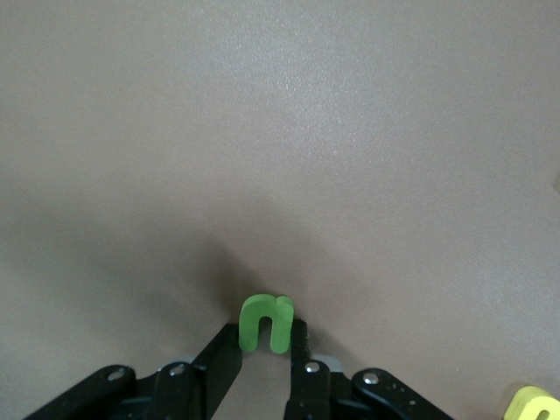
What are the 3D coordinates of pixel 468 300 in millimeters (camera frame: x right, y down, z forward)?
(88, 41, 160)

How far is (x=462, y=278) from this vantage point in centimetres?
15.8

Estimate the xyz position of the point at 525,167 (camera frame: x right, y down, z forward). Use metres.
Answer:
(0.111, -0.021, 0.153)

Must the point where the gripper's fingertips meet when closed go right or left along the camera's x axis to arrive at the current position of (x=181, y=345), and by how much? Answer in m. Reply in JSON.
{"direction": "left", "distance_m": 0.035}

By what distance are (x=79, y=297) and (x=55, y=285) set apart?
0.011m

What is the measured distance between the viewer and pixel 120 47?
13.3 centimetres

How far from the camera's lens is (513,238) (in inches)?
6.20

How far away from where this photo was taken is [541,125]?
0.496 ft

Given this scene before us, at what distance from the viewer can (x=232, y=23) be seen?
0.444 feet

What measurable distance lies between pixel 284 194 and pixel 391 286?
65 millimetres

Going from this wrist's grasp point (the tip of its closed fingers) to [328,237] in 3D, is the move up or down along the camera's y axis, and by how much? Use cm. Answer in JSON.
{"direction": "up", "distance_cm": 5.2}

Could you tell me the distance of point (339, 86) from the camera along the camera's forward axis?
14.2 cm

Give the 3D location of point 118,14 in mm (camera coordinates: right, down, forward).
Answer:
(-64, -78, 131)

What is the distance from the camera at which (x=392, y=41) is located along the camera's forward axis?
14.1cm

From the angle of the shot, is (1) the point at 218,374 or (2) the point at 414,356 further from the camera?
(2) the point at 414,356

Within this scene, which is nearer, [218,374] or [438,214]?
[218,374]

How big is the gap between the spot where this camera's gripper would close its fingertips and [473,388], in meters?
0.108

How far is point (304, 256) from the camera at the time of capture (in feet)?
0.495

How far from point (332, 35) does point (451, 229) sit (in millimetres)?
100

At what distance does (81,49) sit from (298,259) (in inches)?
4.82

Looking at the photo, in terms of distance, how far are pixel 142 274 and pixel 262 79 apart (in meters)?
0.097

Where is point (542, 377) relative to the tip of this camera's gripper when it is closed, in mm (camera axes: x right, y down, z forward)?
(141, 20, 5)

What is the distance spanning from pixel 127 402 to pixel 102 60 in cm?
12.4

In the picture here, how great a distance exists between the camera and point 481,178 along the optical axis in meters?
0.152
